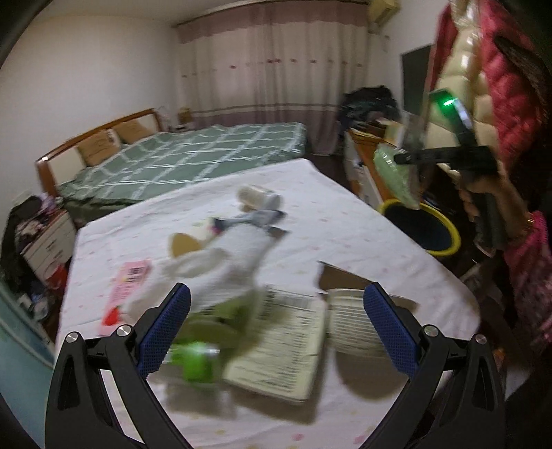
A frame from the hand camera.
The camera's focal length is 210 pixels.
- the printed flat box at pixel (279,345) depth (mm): 169
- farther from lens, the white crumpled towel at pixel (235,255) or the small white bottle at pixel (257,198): small white bottle
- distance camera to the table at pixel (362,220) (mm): 366
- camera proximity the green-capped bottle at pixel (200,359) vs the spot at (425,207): green-capped bottle at pixel (200,359)
